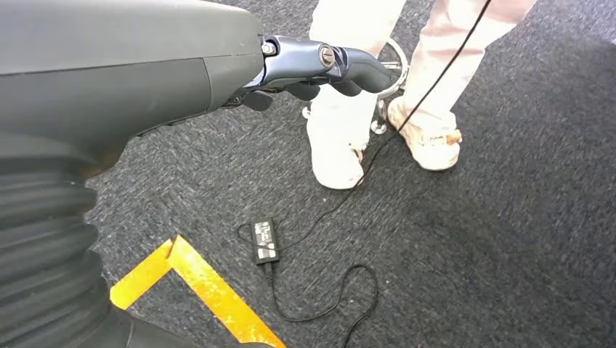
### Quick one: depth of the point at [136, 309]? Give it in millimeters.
574

